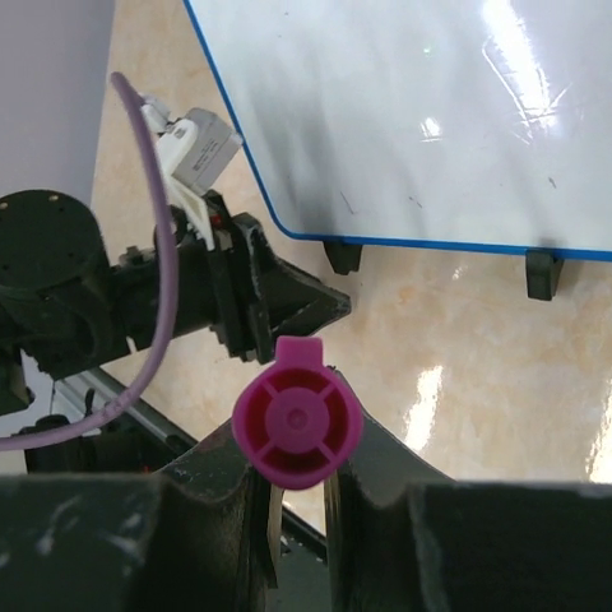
Quick one: depth of the pink-ended marker at x=295, y=427?
A: 130 mm B: 73 mm C: 41 mm

B

Planning a pinch grasp: is the pink-ended marker at x=295, y=427 narrower than the 40 mm finger gap?
A: Yes B: No

A

